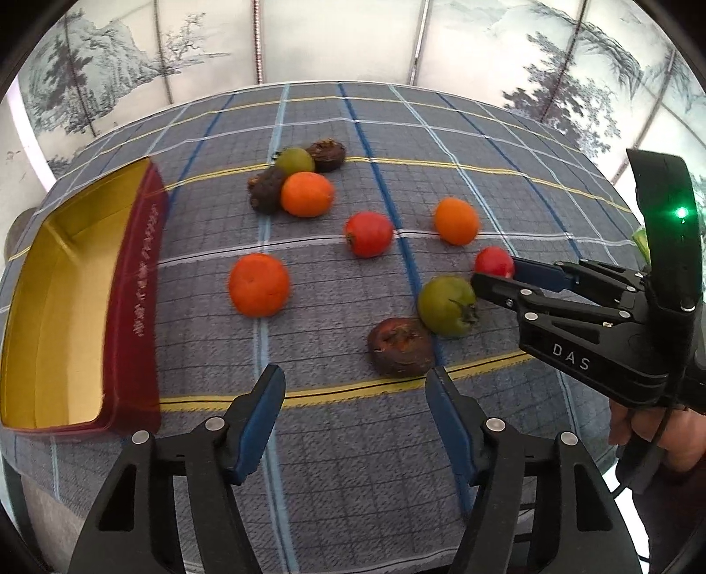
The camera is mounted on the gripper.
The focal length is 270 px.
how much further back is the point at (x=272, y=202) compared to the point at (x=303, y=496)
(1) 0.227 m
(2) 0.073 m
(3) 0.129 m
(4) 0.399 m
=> 2
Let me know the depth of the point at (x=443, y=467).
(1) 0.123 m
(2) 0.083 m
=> 1
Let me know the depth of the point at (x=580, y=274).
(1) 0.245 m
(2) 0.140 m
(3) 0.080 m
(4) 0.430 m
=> 2
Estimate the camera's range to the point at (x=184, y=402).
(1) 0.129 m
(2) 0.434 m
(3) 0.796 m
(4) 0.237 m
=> 1
